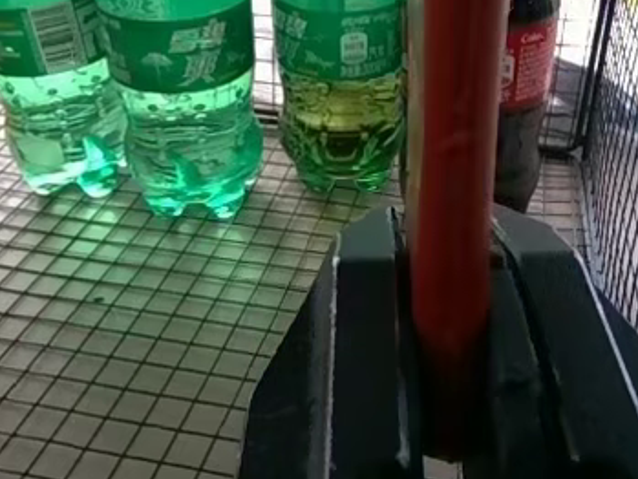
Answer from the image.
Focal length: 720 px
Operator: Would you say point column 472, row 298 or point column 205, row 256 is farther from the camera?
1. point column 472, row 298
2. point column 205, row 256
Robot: 2. point column 205, row 256
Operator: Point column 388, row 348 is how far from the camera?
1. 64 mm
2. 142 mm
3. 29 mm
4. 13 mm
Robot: 1. 64 mm
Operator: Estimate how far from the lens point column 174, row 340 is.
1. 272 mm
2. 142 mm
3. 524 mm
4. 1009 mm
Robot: 1. 272 mm
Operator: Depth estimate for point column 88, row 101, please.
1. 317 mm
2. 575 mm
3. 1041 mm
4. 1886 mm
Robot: 1. 317 mm
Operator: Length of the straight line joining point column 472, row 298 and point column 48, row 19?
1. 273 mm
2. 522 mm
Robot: 1. 273 mm
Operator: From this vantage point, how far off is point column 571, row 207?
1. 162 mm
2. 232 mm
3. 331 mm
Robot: 3. 331 mm
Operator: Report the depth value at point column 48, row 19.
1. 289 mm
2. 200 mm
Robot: 1. 289 mm
